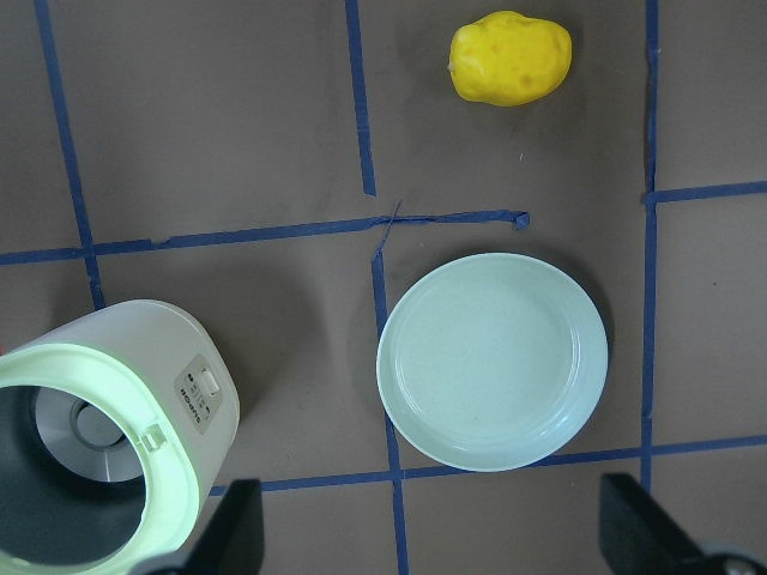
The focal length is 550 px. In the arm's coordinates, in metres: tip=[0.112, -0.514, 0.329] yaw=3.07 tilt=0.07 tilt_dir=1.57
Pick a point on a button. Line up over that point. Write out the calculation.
Button: at (209, 382)
Spot straight below the gripper: (399, 298)
Gap right in the image ≈ -0.149 m
Gap up in the image ≈ -0.055 m
Image right, in the arm's axes = (cos(yaw), sin(yaw)) = (cos(3.07), sin(3.07)) = (-0.997, 0.072)
Image up, in the arm's axes = (-sin(yaw), cos(yaw)) = (-0.072, -0.997)
Move = gap right × image right + gap up × image up = -0.149 × (-0.997, 0.072) + (-0.055) × (-0.072, -0.997) = (0.153, 0.044) m
Target = tip + move = (0.112, -0.514) + (0.153, 0.044) = (0.265, -0.470) m
Length of the move = √(0.153² + 0.044²) = 0.159 m
Already lined up (within 0.02 m)? 0.159 ≥ 0.02, so no
